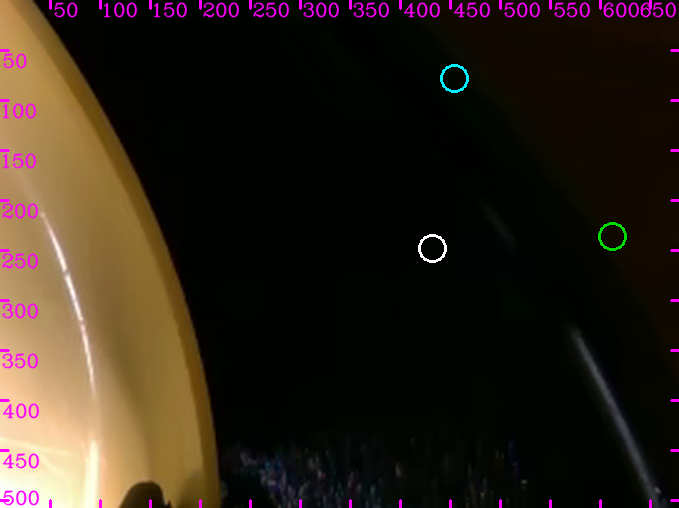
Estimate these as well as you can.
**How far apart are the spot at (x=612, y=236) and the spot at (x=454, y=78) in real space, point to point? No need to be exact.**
Estimated: 3 cm.

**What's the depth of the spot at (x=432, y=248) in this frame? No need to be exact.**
I'd say 11 cm.

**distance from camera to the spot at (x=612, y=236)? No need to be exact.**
Its depth is about 11 cm.

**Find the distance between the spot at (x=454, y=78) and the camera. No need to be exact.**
It's about 10 cm away.

